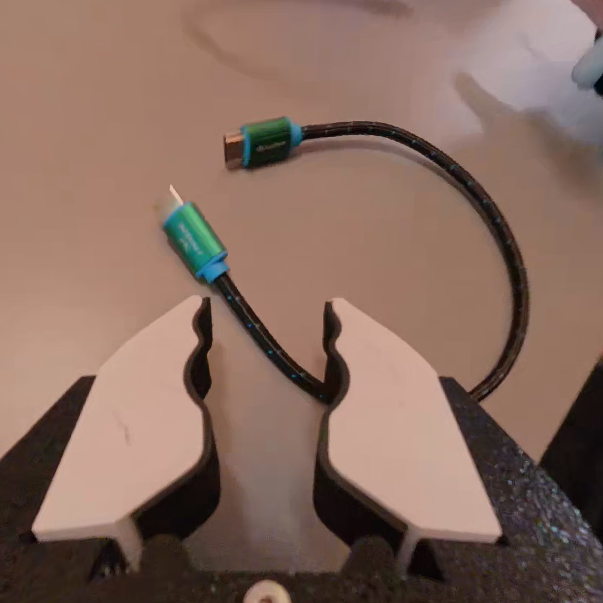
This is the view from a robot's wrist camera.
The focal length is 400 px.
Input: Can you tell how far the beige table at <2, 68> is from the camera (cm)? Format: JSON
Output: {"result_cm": 18.7}
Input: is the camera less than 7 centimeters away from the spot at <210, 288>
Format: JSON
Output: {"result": false}
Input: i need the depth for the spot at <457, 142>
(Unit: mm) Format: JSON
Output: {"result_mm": 272}
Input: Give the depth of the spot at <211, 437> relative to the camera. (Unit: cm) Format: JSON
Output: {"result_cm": 7.4}
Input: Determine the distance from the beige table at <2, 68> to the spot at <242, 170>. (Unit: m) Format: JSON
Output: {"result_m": 0.121}
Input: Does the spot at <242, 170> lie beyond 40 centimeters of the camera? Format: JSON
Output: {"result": false}
